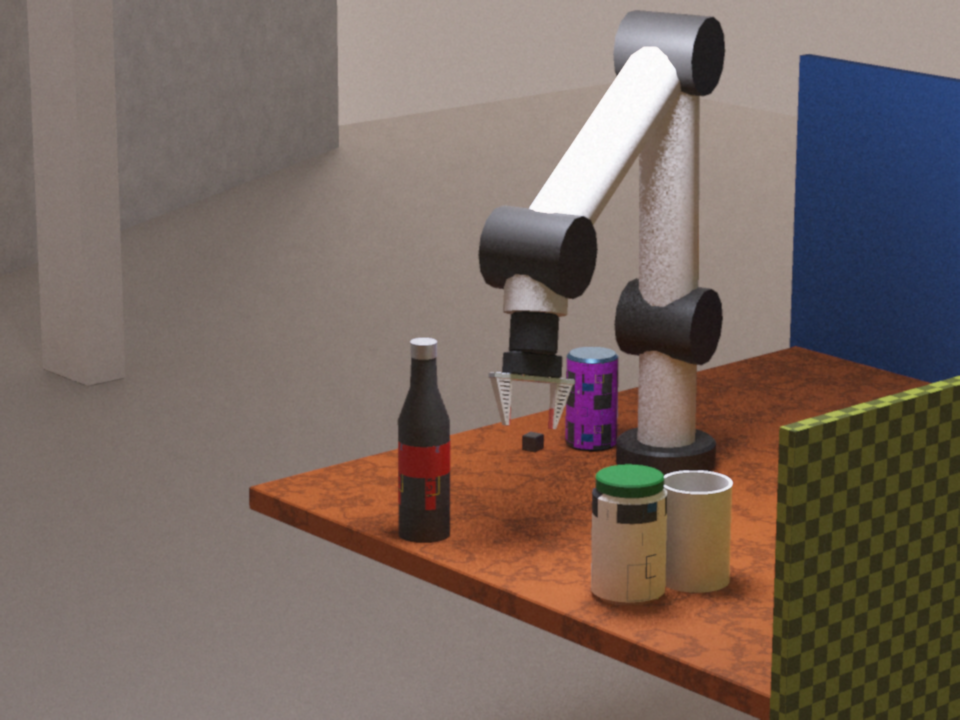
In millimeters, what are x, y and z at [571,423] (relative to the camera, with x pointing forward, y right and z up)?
(3426, 116, -80)

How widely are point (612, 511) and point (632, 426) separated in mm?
661

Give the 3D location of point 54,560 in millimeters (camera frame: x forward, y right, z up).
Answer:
(4795, -754, -355)

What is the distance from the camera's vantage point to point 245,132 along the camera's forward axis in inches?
308.17

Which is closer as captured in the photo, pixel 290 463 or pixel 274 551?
pixel 274 551

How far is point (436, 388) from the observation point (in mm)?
3071

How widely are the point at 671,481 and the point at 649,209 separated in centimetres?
41.7

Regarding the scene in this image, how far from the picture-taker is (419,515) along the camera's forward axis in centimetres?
308.8

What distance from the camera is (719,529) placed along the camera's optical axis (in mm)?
2934

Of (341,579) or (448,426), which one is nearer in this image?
(448,426)

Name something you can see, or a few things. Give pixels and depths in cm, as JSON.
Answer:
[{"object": "jar", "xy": [628, 535], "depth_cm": 287.9}, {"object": "cube", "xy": [532, 442], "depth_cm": 342.0}]

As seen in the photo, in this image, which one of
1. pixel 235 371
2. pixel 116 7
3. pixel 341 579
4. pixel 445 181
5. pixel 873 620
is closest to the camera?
pixel 873 620

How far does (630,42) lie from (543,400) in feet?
8.53

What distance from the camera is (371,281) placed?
6741 mm

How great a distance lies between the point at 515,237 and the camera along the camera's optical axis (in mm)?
3019

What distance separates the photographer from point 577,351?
3428 mm

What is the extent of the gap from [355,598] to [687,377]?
56.56 inches

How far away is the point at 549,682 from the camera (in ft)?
13.99
